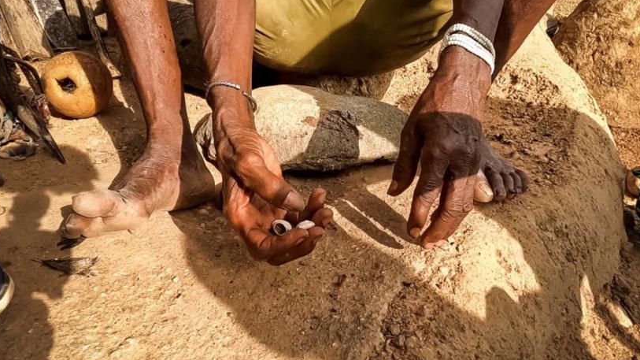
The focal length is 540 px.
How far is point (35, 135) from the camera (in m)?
0.817
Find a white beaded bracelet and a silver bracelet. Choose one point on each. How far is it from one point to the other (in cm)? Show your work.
White beaded bracelet: at (471, 48), depth ≈ 58.5 cm
Silver bracelet: at (232, 87), depth ≈ 62.8 cm
Difference across the image ≈ 27.1 cm
Depth difference = 62.8 - 58.5 = 4.3 cm
Distance = √(difference across the image² + depth difference²) = √(27.1² + 4.3²) = 27.4 cm
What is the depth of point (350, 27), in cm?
87.6
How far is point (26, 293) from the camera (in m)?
0.542
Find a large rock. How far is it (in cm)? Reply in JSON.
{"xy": [320, 128], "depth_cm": 77.6}
